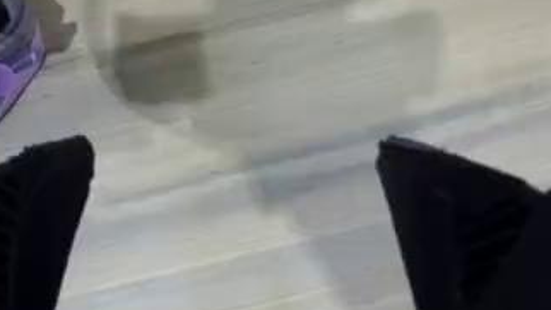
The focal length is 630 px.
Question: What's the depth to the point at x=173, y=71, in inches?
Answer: 14.6 in.

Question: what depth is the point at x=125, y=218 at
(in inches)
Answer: 15.6 in.

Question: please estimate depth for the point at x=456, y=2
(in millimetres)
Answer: 381 mm.

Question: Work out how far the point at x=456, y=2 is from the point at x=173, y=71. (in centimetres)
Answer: 17.5 cm.

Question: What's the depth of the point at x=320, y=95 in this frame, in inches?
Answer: 15.3 in.

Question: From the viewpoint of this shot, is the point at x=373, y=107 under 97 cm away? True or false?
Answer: True.

